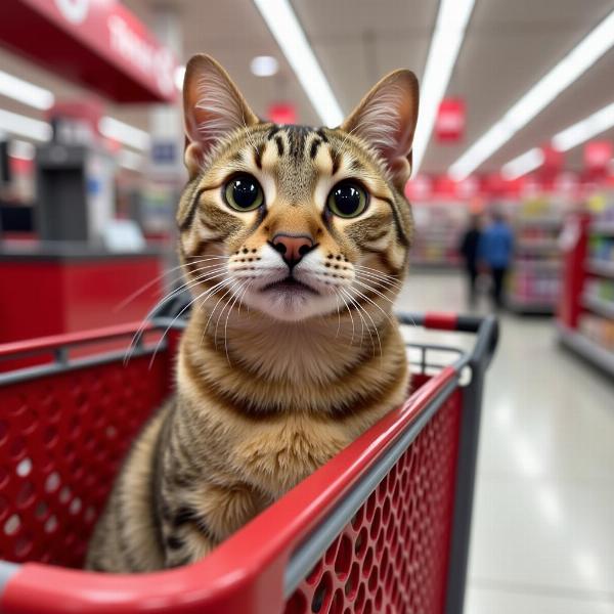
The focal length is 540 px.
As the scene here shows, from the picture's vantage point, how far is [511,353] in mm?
4980

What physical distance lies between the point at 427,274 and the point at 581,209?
387 inches

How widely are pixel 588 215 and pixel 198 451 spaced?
543 cm

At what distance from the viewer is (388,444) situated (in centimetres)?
62

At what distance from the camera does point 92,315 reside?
2.70 metres

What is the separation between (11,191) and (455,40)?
7.40 metres

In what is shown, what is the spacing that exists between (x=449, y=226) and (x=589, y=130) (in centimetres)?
610

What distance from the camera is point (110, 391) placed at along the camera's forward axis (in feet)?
4.35

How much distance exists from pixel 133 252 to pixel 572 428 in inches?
104

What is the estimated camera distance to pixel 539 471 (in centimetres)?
245

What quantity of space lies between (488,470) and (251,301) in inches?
81.4

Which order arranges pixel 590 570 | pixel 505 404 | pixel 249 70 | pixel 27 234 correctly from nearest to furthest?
1. pixel 590 570
2. pixel 505 404
3. pixel 27 234
4. pixel 249 70

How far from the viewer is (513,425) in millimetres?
3027

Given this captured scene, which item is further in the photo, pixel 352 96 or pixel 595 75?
pixel 352 96

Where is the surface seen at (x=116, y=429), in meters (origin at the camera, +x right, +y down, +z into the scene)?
(-0.48, 0.31, 1.37)

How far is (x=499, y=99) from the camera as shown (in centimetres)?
846

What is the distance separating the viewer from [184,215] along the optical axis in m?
0.97

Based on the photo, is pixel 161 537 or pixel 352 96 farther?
pixel 352 96

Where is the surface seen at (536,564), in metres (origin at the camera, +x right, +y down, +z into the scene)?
(0.76, 0.85, 1.78)

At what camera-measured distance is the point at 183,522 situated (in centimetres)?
89

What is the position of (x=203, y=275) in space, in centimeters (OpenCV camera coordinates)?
(-16, -5, 82)

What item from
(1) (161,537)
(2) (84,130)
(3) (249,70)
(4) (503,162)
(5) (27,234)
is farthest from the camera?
(4) (503,162)
